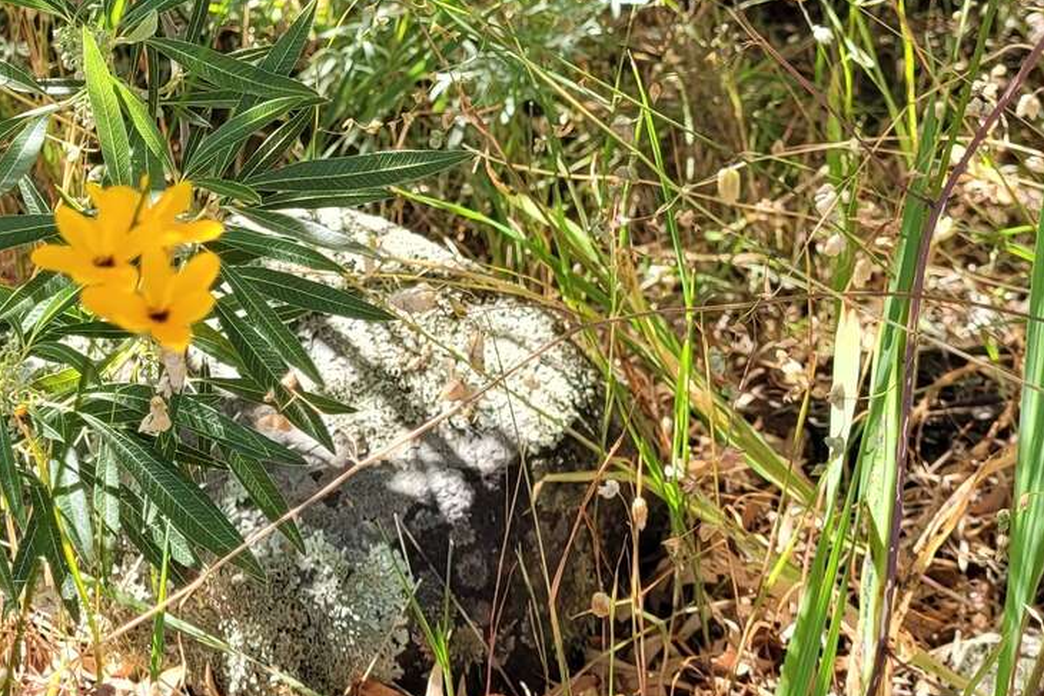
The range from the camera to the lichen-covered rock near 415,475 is 42.2 inches.
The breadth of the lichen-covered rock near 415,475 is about 7.3 inches.
